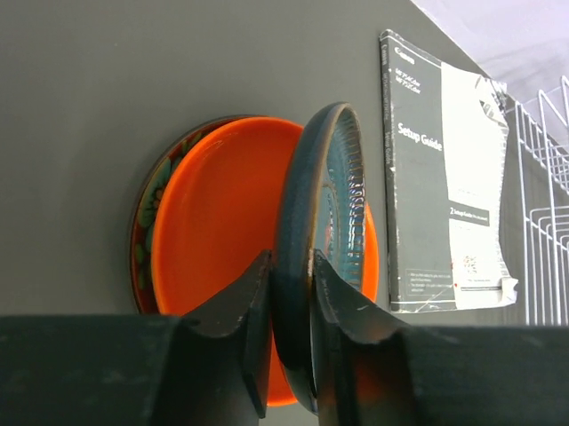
With respect to the fingers, the orange plate @ (216, 217) is located on the left.
